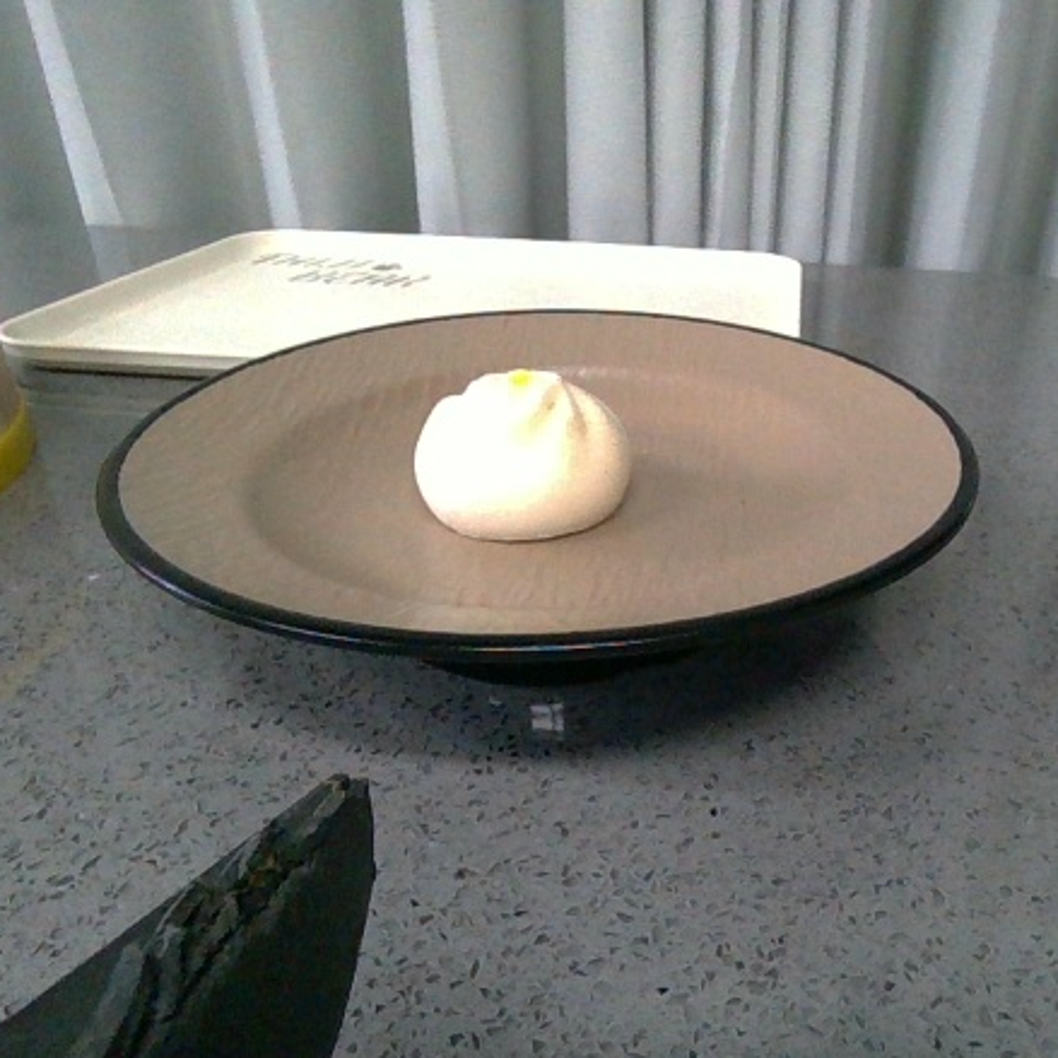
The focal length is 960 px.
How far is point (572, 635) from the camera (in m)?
0.171
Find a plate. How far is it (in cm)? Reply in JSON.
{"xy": [798, 475], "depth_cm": 28.5}
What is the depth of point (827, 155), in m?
0.644
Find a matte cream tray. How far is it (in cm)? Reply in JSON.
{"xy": [254, 295], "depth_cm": 57.1}
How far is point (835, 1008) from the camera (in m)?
0.164
